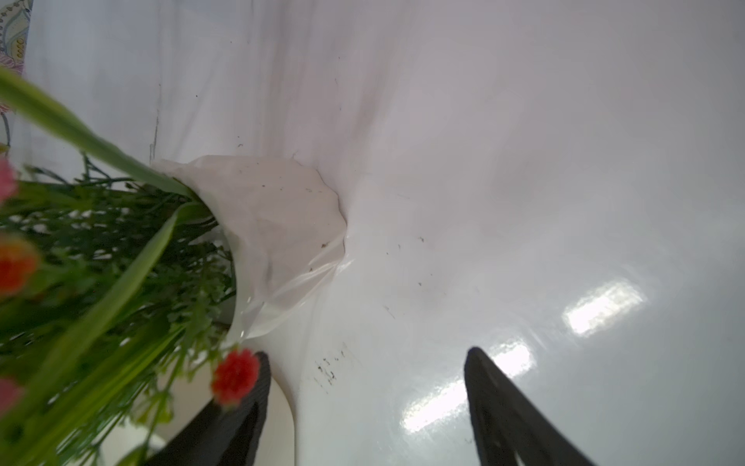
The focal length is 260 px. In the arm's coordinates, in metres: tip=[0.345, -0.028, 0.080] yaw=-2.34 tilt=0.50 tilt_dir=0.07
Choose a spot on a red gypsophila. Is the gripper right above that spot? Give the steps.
Red gypsophila: pixel (236, 372)
Spot straight below the gripper: (409, 297)
Offset right in the picture ≈ -0.031 m
Offset up in the picture ≈ 0.010 m, after correcting for the viewing angle (in raw pixels, the point is below the landing spot)
Picture right, in the arm's axes = (cos(yaw), sin(yaw)) = (cos(-2.34), sin(-2.34)) = (-0.696, -0.718)
Picture up, in the arm's axes = (-sin(yaw), cos(yaw)) = (0.718, -0.696)
Move = offset right · picture right + offset up · picture up = -0.031 · (-0.696, -0.718) + 0.010 · (0.718, -0.696) = (0.029, 0.015) m
Goal = tip + move = (0.345, -0.028) + (0.029, 0.015) = (0.374, -0.013) m
Length of the move = √(0.029² + 0.015²) = 0.033 m
Lined up (within 0.02 m)? 0.033 ≥ 0.02, so no
